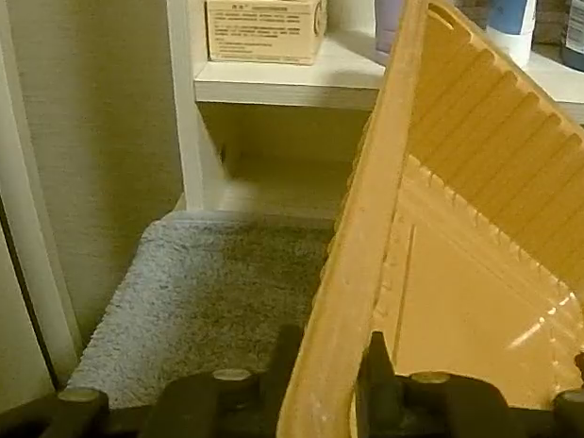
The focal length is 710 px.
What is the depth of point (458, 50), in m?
0.336
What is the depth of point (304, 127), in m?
0.485
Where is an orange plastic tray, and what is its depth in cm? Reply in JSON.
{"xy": [492, 242], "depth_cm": 35.9}
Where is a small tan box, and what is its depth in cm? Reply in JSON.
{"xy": [261, 16], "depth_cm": 39.0}
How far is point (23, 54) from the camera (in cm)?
49.2
